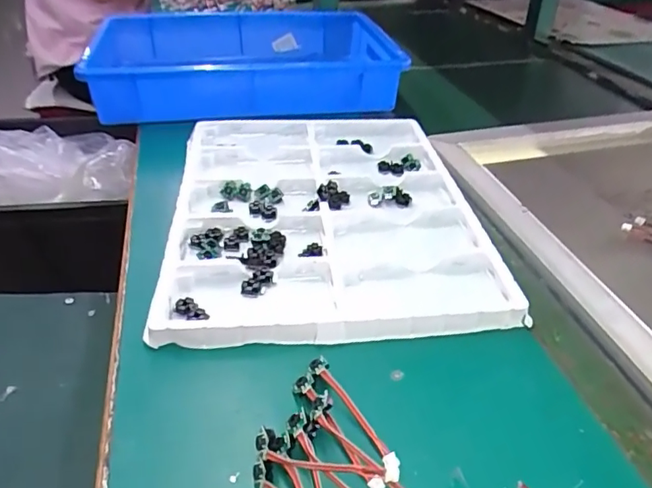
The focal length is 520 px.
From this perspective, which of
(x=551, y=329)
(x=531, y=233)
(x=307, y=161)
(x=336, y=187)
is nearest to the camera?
(x=551, y=329)

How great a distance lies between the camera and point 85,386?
67.2 cm

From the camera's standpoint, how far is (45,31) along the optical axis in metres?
1.224

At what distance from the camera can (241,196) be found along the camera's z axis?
1.745ft

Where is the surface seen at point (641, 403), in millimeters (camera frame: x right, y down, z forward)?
(215, 109, 352)

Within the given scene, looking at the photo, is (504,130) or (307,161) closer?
(307,161)

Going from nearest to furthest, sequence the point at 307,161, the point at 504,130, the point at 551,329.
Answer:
the point at 551,329 → the point at 307,161 → the point at 504,130

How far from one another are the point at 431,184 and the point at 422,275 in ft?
0.460

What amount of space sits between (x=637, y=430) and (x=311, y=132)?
475 millimetres

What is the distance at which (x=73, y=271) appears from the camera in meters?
0.961

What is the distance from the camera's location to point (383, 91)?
2.469ft

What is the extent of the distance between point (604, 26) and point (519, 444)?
1202 millimetres

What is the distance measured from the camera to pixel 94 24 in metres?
1.214

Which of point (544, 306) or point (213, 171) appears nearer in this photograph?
point (544, 306)

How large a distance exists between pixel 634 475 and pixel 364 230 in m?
0.286

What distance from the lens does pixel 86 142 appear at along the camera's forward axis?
42.68 inches

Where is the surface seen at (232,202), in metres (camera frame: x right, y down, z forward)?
(-0.095, -0.043, 0.525)

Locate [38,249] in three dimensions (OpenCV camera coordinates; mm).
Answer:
(-522, 10, 939)

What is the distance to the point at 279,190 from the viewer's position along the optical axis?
531mm

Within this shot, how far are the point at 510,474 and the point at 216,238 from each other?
303 millimetres

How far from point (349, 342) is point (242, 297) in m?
0.098

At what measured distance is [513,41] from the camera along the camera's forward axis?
119.7 centimetres

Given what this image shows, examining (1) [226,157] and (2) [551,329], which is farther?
(1) [226,157]
